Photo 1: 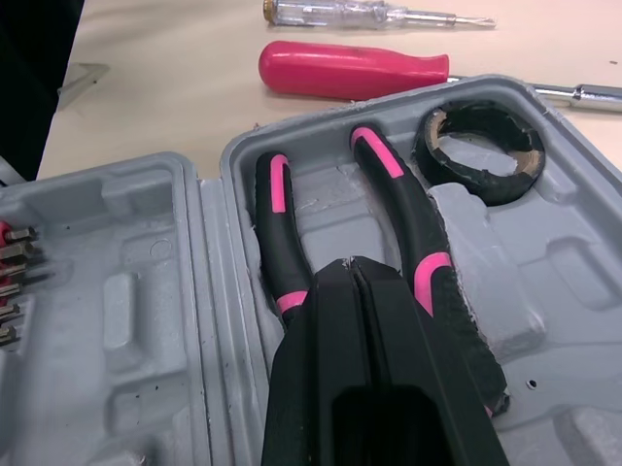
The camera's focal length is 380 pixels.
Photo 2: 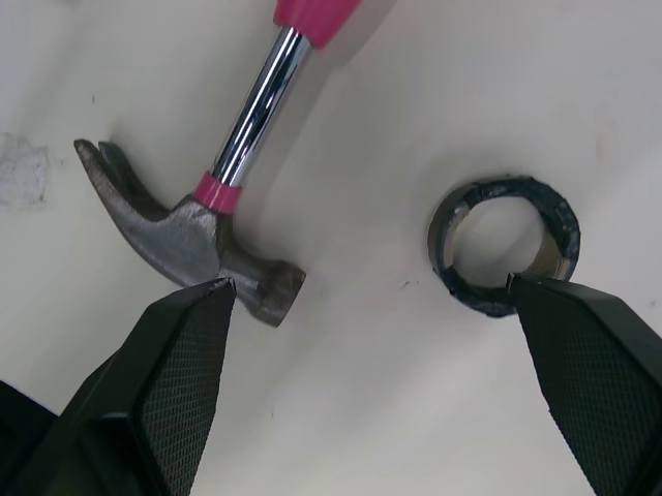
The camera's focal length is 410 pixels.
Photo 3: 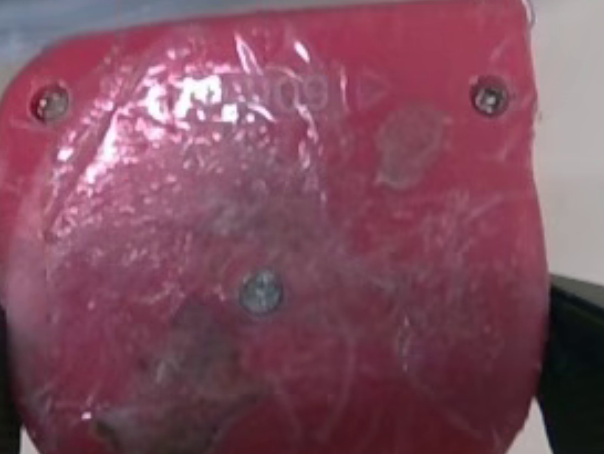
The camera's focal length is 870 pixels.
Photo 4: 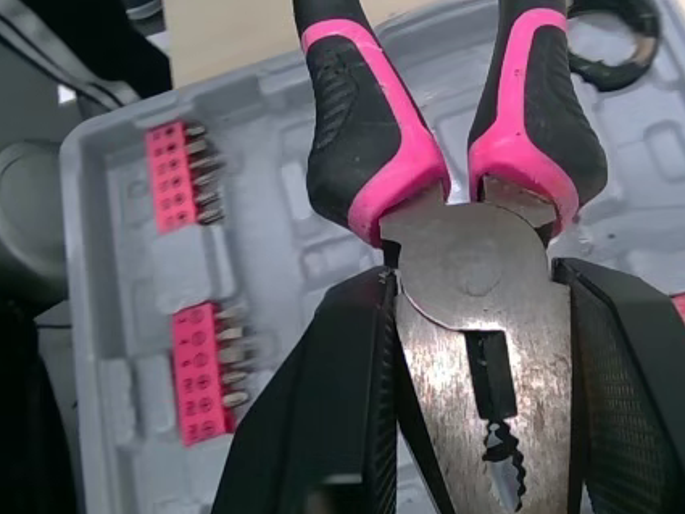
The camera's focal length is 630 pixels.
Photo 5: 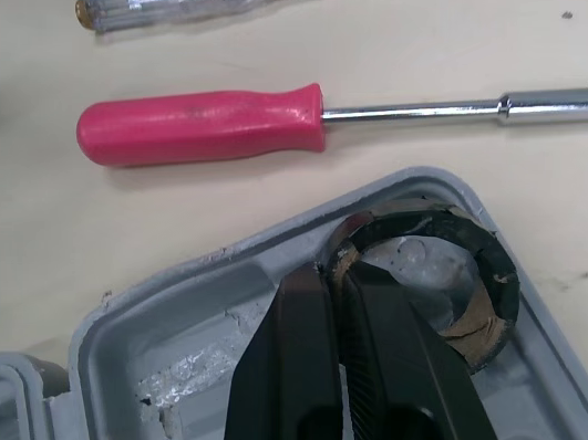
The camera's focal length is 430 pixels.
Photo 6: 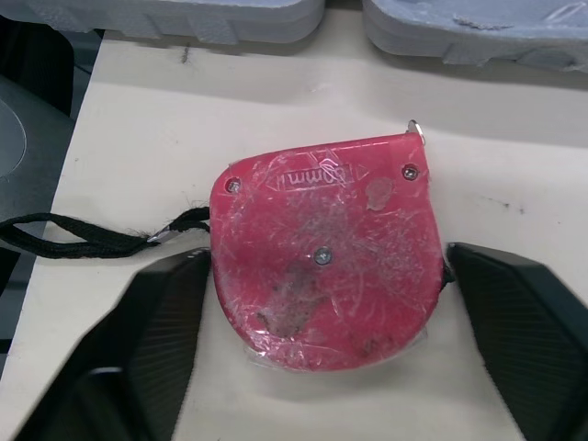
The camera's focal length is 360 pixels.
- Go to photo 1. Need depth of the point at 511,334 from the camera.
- 10.2 centimetres
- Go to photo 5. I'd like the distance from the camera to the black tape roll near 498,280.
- 9.7 centimetres
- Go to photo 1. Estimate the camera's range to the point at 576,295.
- 10.9 centimetres
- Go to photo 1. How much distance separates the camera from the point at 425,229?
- 11.4 centimetres
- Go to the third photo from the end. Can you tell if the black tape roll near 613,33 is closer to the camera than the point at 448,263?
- No
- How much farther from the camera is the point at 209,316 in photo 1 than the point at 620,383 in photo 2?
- 4.2 centimetres
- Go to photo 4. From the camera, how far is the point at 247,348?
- 23.8 centimetres
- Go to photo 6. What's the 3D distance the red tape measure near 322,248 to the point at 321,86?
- 5.7 centimetres
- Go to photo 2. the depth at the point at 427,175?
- 11.9 centimetres
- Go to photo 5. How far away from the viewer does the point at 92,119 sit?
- 15.5 centimetres
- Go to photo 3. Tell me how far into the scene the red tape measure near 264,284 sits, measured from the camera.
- 8.7 centimetres
